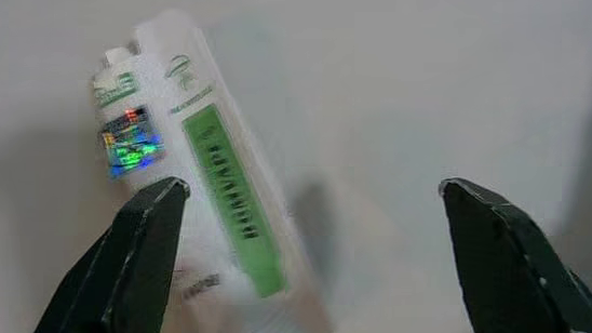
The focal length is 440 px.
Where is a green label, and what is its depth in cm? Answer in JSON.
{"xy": [240, 209], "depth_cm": 15.2}
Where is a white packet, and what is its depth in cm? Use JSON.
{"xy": [173, 122], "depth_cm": 16.3}
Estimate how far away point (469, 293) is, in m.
0.091
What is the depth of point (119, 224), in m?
0.080
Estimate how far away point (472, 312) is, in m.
0.089
